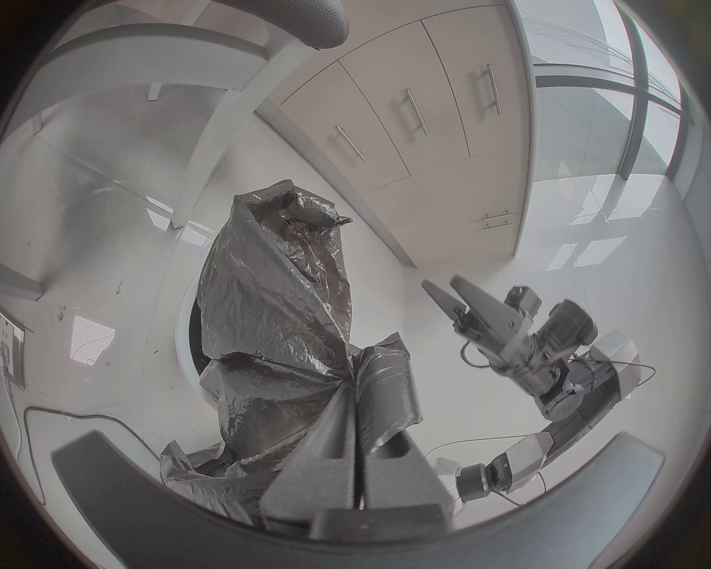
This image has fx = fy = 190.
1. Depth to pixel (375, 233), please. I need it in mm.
1100
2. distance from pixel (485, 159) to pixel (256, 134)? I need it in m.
0.763
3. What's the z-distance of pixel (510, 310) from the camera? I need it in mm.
151
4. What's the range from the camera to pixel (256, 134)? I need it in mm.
475
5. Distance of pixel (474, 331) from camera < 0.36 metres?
Yes.
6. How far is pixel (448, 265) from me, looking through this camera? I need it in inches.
48.8
